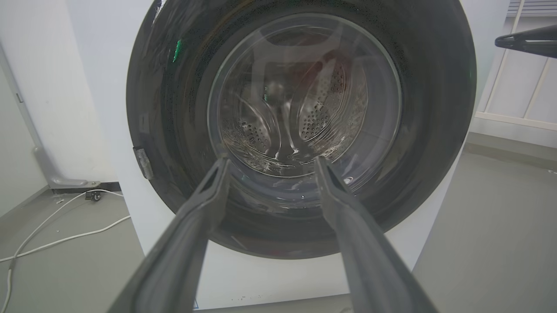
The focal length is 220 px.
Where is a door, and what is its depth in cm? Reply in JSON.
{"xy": [435, 131], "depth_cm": 33.7}
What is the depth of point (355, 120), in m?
0.393
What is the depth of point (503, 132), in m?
1.394
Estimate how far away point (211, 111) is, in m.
0.328
